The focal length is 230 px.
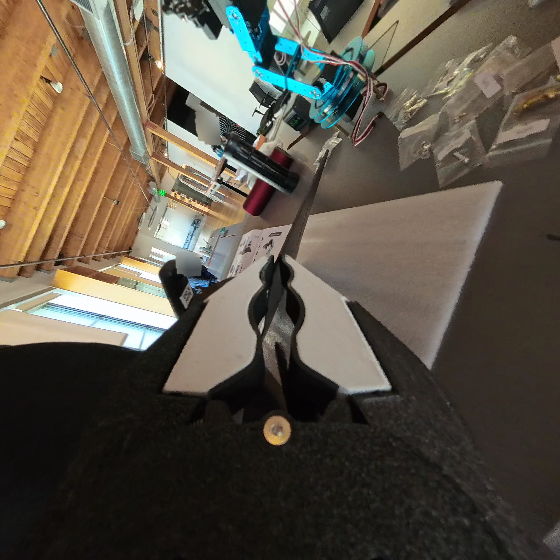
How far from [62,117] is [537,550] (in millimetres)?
5410

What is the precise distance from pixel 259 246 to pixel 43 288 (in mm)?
4953

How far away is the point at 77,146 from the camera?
4.001 m

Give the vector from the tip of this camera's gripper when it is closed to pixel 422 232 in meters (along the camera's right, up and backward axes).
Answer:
(0.139, 0.031, -0.076)

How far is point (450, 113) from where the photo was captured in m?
0.246

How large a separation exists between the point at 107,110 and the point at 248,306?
247.93 inches

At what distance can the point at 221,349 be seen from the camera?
75 mm

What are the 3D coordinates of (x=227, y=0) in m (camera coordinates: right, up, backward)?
(-0.071, 0.374, -0.315)

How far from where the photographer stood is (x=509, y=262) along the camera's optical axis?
0.166 metres

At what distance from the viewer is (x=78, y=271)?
459.5cm

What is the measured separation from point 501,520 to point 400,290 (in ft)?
0.666

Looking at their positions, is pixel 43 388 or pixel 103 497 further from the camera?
pixel 43 388

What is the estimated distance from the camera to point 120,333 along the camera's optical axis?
3461mm

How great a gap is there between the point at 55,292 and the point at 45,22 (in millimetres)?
3551

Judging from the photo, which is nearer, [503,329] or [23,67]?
[503,329]

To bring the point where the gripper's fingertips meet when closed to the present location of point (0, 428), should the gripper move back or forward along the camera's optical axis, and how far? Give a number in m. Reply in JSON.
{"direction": "forward", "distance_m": 0.057}

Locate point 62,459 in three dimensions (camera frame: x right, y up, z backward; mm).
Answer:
(-188, -156, -204)

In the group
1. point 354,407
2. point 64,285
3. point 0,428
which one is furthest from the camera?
point 64,285

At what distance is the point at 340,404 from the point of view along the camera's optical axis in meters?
0.060

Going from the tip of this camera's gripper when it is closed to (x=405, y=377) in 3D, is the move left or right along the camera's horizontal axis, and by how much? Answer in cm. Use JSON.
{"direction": "right", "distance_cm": 3.6}

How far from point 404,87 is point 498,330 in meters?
0.362

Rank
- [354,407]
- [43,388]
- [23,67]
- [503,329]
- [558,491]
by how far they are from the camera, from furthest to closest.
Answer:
[23,67], [43,388], [503,329], [558,491], [354,407]

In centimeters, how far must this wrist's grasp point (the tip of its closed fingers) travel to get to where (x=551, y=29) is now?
30.0

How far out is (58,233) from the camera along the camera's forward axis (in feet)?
15.101

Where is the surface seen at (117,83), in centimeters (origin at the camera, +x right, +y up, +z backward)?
(-253.5, 306.3, -366.3)

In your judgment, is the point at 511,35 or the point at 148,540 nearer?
the point at 148,540

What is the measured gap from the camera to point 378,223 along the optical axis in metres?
0.284
